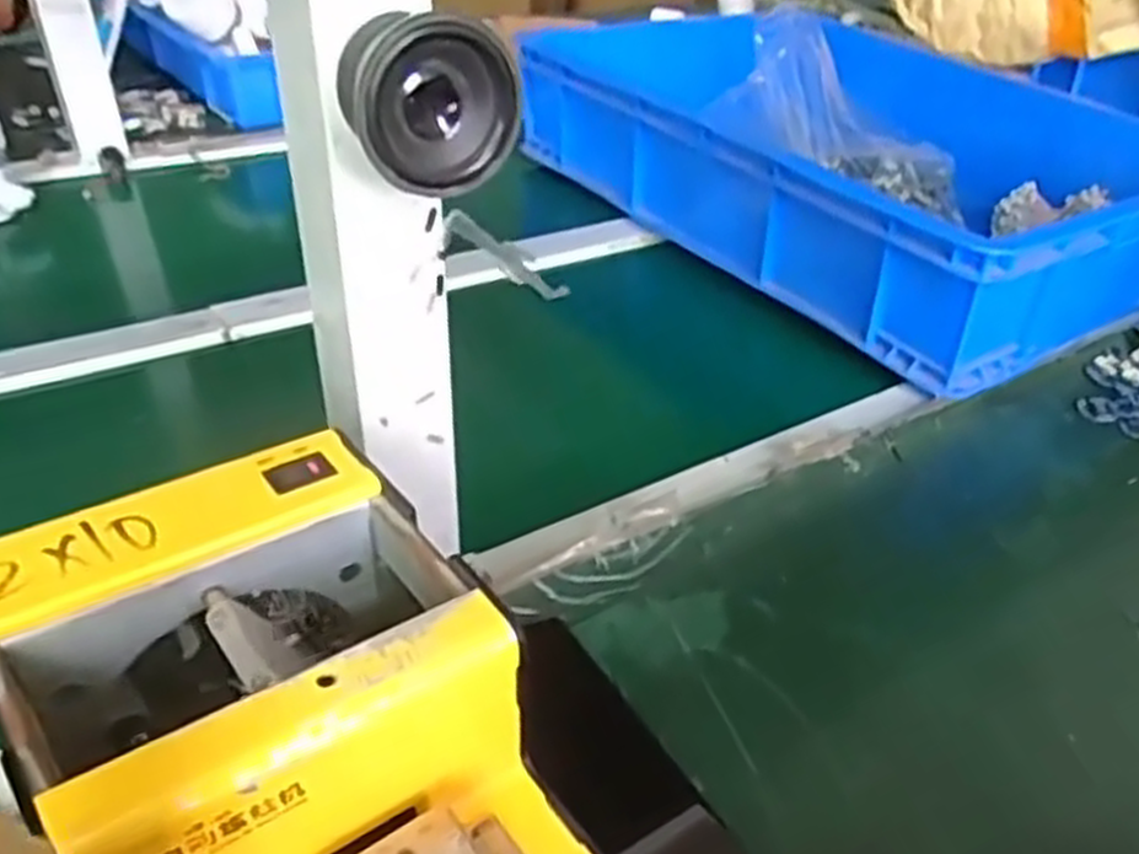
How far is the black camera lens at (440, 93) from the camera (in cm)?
29.9
